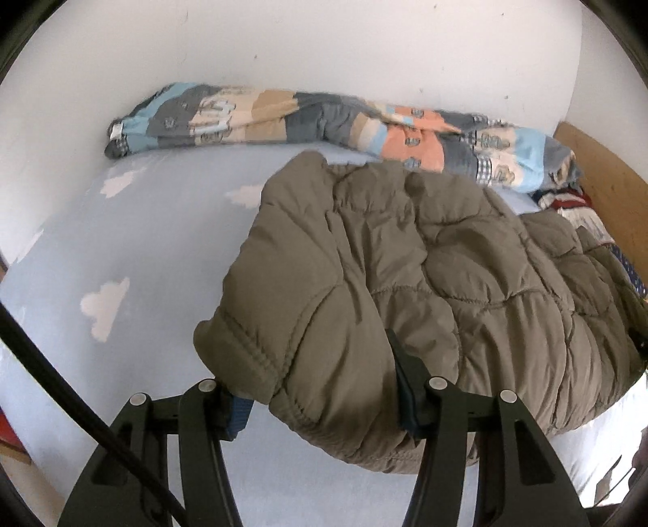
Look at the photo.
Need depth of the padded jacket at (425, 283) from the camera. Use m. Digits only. 0.156
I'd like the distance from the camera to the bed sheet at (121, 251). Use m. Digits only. 0.306
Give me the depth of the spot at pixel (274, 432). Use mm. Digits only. 187
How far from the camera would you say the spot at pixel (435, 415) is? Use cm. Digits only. 6.0
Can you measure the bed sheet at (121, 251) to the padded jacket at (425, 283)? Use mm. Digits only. 422
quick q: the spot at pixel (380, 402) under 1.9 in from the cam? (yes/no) No.
